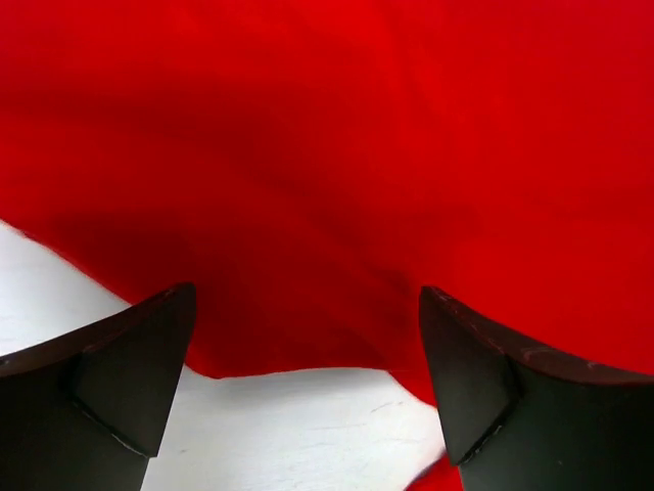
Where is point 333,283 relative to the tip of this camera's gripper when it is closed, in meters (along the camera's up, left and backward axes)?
(0.002, -0.011, -0.022)

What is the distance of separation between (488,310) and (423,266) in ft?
0.14

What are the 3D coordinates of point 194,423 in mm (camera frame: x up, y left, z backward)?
(-83, 59, -190)

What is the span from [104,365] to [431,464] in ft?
0.65

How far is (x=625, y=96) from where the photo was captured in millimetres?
161

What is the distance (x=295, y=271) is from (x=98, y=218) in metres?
0.08

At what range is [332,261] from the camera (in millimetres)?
168

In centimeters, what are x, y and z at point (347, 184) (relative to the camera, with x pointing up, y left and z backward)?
(2.5, -1.1, -15.8)

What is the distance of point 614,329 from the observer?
0.683 feet

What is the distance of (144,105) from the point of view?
0.14 m

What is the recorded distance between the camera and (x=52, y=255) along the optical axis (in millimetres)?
151

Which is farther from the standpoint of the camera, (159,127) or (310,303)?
(310,303)

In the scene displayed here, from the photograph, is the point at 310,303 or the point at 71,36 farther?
the point at 310,303

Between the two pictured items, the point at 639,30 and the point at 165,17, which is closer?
the point at 165,17

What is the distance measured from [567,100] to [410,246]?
0.08 metres

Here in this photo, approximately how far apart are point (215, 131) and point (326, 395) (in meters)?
0.13

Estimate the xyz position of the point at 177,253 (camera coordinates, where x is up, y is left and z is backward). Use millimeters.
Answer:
(-1, 56, -157)

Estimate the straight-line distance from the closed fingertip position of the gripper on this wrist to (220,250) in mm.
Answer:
39

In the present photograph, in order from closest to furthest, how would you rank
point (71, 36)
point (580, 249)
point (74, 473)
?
point (74, 473), point (71, 36), point (580, 249)

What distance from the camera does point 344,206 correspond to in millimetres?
161

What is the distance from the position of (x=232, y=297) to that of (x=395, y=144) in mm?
90

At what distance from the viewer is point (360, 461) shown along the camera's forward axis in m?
0.21

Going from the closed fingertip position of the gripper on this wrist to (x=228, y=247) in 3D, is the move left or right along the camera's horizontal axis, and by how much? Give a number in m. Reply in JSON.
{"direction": "left", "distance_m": 0.031}

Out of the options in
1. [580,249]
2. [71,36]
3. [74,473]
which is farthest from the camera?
[580,249]

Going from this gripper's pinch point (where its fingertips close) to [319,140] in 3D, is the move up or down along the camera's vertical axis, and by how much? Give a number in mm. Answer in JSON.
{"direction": "up", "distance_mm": 58}

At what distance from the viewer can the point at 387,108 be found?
150 millimetres

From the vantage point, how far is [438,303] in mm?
124
